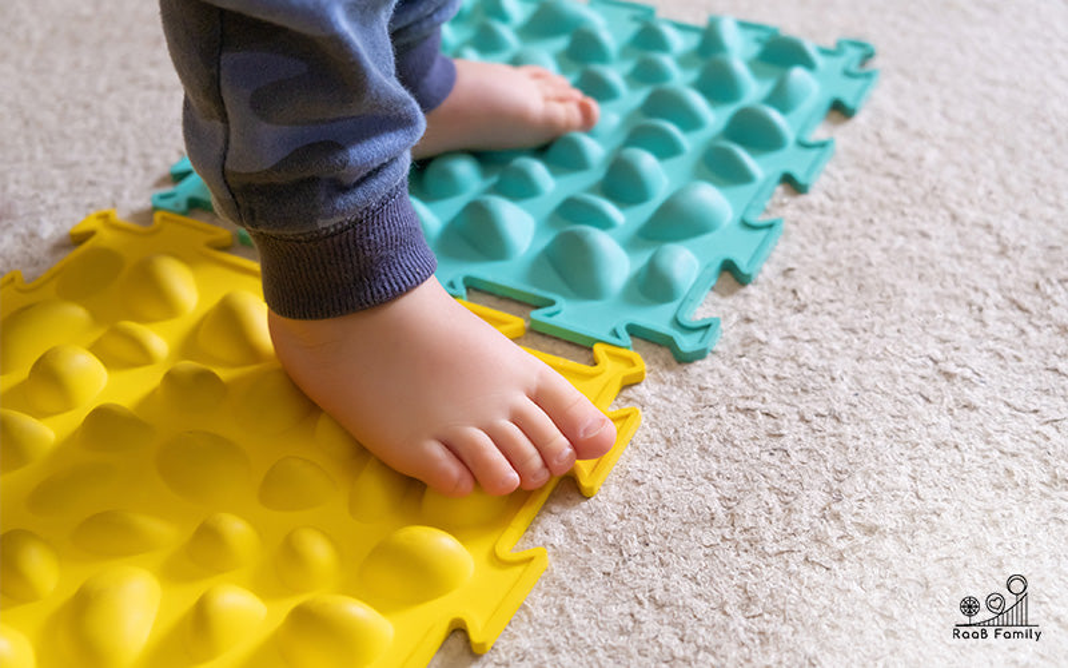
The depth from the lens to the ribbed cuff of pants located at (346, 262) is 21.8 in.
